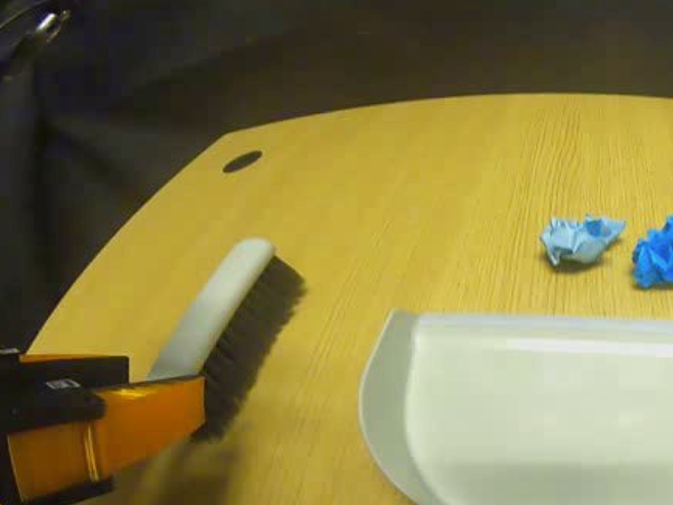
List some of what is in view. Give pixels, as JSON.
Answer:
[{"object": "broom", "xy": [224, 323]}, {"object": "grey dustpan", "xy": [582, 417]}]

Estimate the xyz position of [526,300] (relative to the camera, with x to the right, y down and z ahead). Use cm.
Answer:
(10.0, 2.7, 25.6)

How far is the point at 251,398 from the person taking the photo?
26.5 cm

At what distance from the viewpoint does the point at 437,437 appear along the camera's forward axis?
7.94 inches

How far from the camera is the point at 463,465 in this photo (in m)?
0.186

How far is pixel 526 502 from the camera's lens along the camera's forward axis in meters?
0.162

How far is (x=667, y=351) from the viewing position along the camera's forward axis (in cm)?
19.3

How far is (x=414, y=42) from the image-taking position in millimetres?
499

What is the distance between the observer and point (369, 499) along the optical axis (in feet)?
0.632

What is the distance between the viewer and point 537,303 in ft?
0.824
